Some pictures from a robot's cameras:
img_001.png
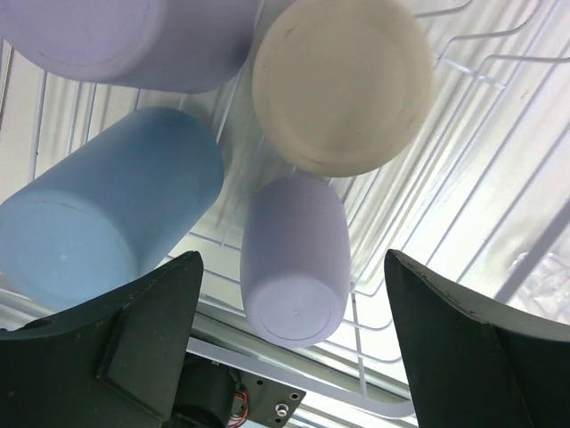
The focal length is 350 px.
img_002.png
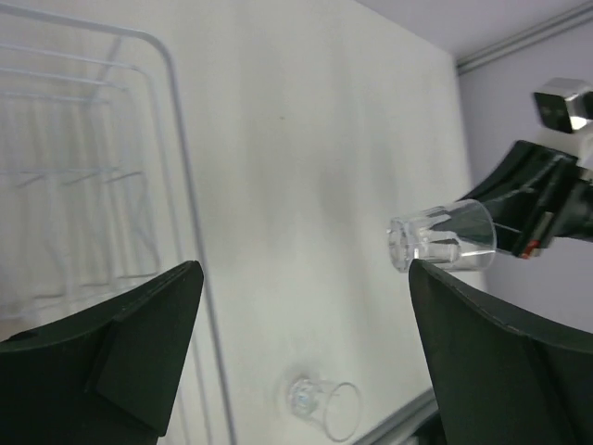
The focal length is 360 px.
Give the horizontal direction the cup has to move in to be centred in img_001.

right

